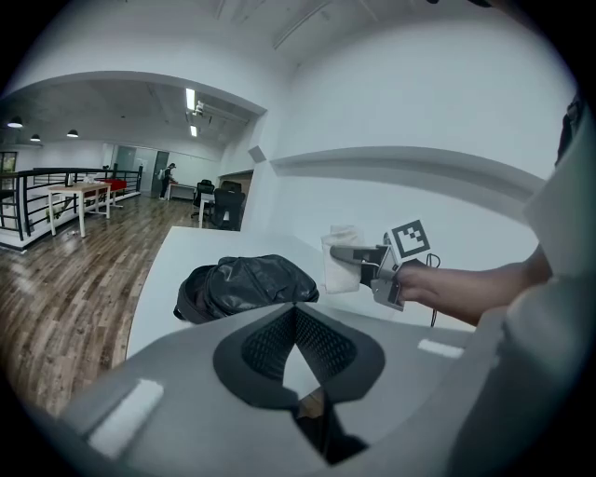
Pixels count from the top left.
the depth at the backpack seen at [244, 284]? Somewhere near 364mm.
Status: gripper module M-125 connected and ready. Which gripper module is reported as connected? The connected gripper module is M-125.
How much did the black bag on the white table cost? I can't tell what the bag cost from a photo.
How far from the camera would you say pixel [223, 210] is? 2231mm or so.
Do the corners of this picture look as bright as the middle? No, the corners are dark, while the middle of the picture is well lit.
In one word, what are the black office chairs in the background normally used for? Sitting
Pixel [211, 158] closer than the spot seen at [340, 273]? No.
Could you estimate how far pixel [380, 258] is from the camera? Somewhere near 225mm.
